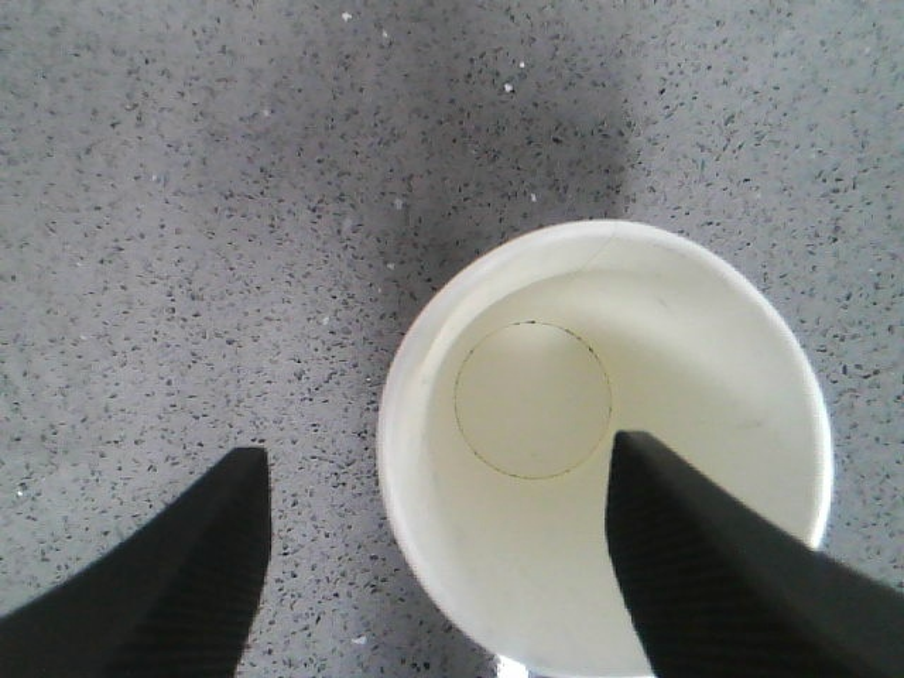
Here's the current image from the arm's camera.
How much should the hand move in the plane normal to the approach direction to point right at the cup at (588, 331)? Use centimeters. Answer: The alignment correction needed for the cup at (588, 331) in the tool frame is 5.1 cm right and 2.1 cm down.
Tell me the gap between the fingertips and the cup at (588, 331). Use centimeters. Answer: The fingertips are 12.6 cm from the cup at (588, 331).
